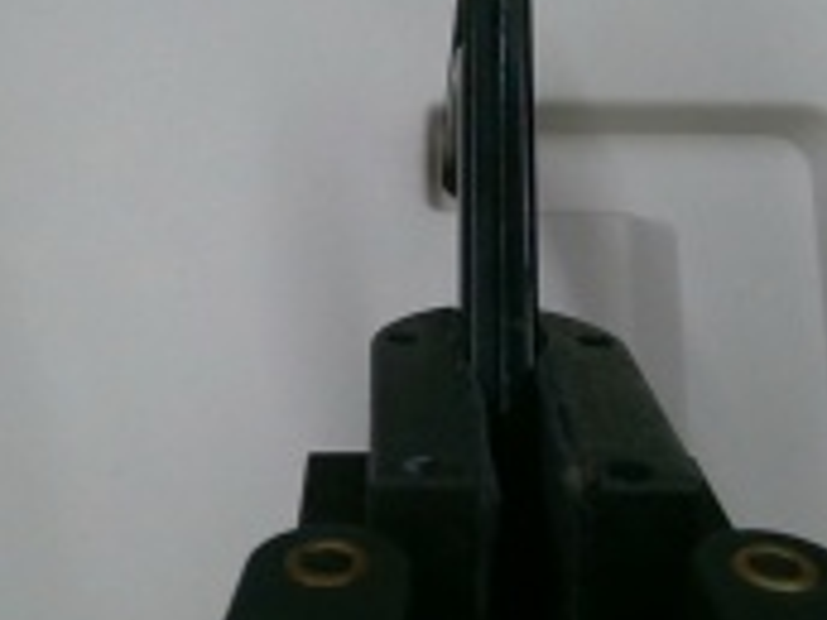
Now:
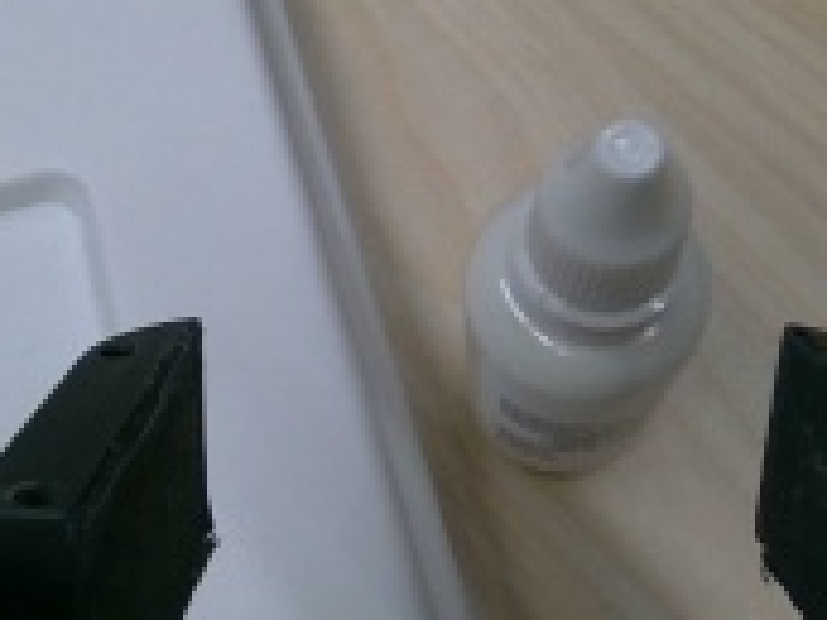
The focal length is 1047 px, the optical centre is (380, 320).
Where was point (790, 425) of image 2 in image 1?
on the gripper
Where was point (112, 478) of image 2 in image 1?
on the gripper
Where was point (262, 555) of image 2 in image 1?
hidden
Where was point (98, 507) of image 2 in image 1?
on the gripper
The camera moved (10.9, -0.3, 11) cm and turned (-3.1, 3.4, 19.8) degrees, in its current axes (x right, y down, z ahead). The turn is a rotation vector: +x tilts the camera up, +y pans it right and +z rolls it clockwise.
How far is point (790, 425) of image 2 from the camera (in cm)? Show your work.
Same point in image 1: it moves with the camera, so can't triangulate
Depth ~ 9.6 cm
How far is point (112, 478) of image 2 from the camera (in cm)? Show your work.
Same point in image 1: it moves with the camera, so can't triangulate
Depth ~ 7.4 cm
